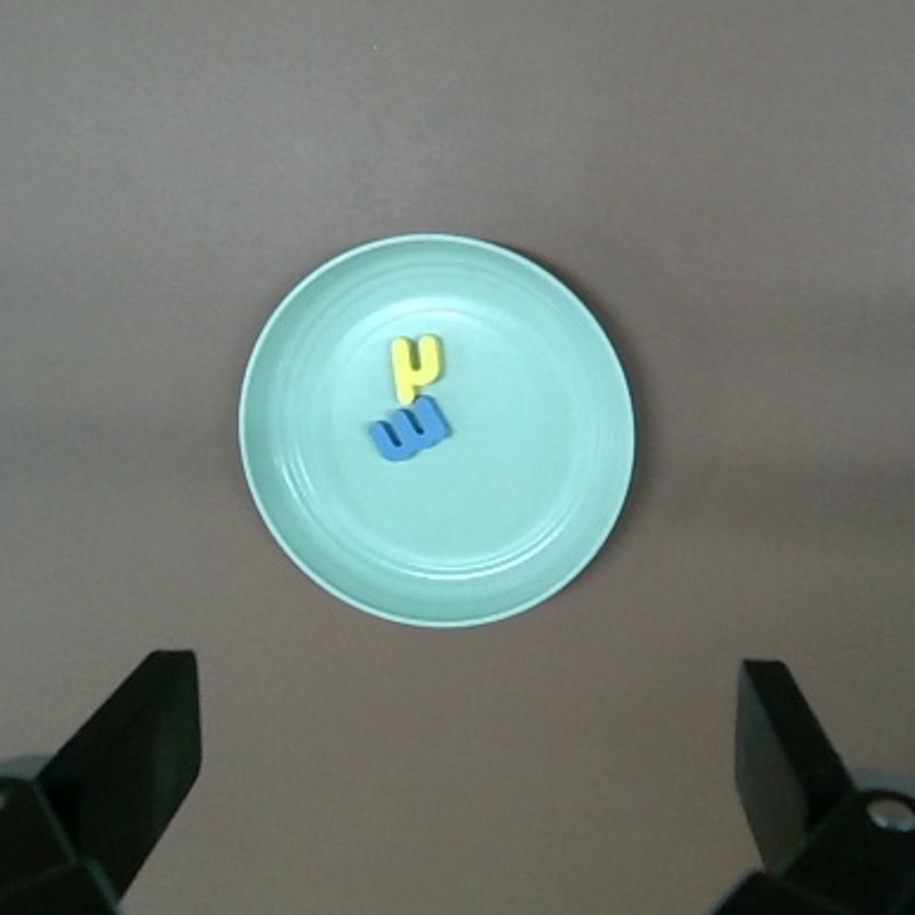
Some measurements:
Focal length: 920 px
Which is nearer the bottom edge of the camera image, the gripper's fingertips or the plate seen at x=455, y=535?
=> The gripper's fingertips are closer to the bottom edge than the plate seen at x=455, y=535.
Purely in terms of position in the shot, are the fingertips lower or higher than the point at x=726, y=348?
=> In the shot, the fingertips appear lower than the point at x=726, y=348.
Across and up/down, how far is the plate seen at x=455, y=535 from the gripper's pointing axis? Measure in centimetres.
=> You'd move 2.8 cm to the left and 5.9 cm down.
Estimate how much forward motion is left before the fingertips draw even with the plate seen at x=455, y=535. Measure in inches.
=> 12.4 in forward.
